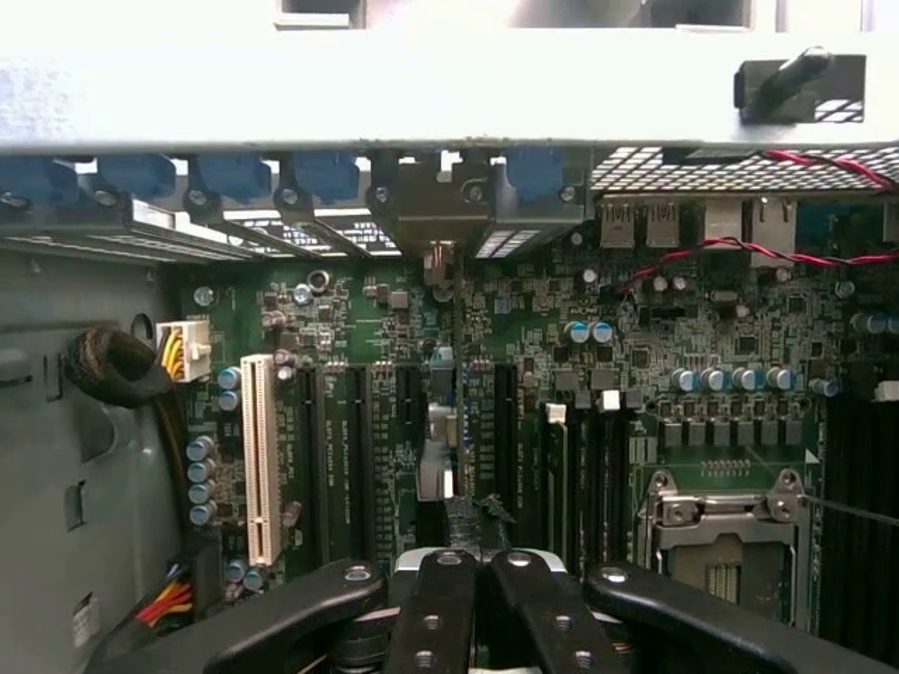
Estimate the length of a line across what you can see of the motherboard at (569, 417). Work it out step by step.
Real size ≈ 27.4 cm
Opposite edges: (188, 399), (825, 430)
Size in the image = √((825 − 188)² + (430 − 399)²) = 638 px
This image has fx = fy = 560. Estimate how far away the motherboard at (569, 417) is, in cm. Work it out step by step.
Depth = focal length × real size ÷ size in the image = 560 × 27.4 ÷ 638 = 24.1 cm
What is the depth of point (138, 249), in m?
0.171
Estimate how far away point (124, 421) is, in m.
0.197
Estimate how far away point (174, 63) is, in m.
0.079
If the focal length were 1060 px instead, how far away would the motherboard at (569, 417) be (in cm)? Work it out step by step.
Depth = focal length × real size ÷ size in the image = 1060 × 27.4 ÷ 638 = 45.5 cm
